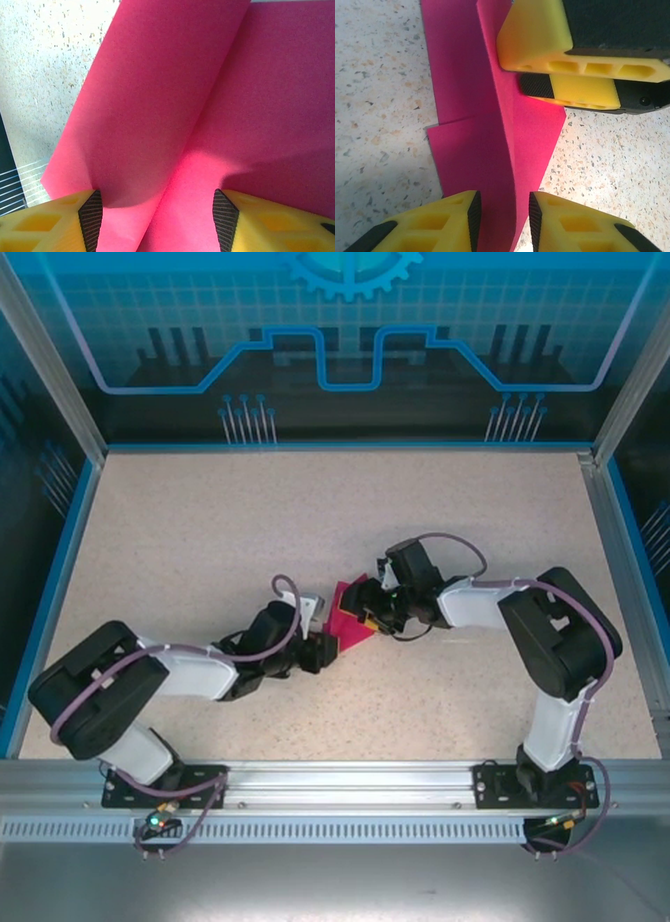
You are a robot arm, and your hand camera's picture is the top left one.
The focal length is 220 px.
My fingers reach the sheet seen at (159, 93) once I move 0 mm to the right, 45 mm up and 6 mm forward.
